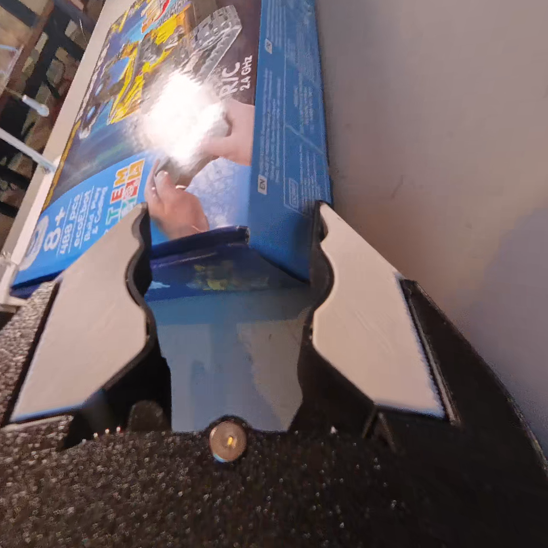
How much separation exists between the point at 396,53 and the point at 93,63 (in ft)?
1.87

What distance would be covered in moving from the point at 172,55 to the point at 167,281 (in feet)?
0.50

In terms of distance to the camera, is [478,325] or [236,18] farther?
[236,18]

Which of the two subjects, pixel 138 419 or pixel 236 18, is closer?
pixel 138 419

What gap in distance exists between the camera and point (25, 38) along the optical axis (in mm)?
1428

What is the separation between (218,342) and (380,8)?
0.778 ft

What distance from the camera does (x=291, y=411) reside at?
0.16 meters

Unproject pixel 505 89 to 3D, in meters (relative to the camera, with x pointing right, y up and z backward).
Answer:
(0.103, 0.085, -0.150)

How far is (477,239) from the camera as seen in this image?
141 millimetres

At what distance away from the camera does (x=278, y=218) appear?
130 millimetres

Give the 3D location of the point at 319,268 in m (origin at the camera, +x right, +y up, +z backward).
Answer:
(0.014, 0.003, -0.107)

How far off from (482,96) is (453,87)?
0.01m

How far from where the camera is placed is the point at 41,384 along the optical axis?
6.2cm

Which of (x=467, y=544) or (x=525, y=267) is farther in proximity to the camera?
(x=525, y=267)

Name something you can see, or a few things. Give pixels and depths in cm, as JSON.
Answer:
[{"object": "table", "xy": [454, 65], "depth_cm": 16.5}]

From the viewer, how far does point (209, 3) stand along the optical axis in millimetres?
190

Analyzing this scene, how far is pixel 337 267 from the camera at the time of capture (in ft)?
0.33

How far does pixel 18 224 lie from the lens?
1.482 ft
